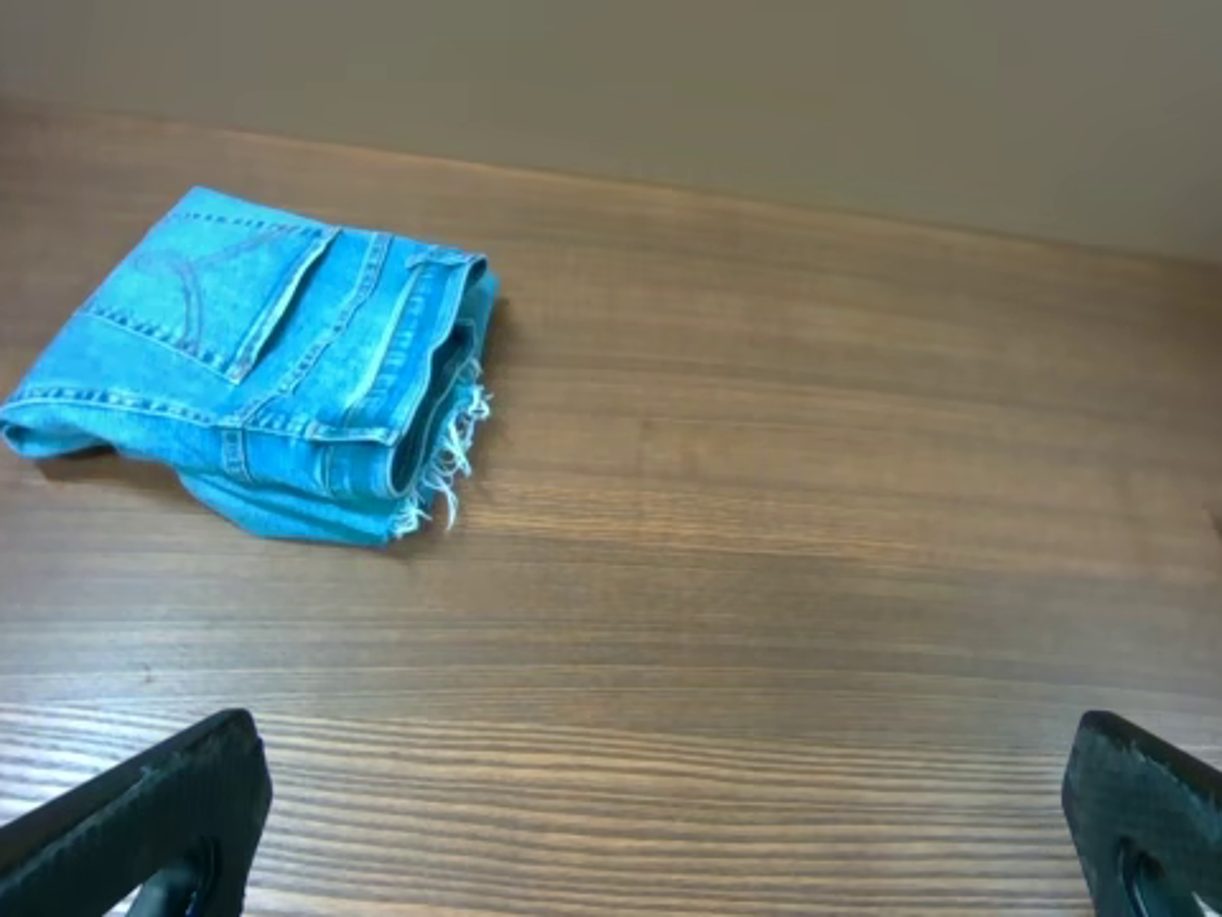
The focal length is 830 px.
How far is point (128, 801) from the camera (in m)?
0.072
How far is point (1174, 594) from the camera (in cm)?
57.3
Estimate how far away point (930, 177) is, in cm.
74.4
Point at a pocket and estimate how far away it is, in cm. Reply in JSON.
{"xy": [199, 291], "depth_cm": 50.4}
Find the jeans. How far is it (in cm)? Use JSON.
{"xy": [260, 360], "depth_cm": 49.4}
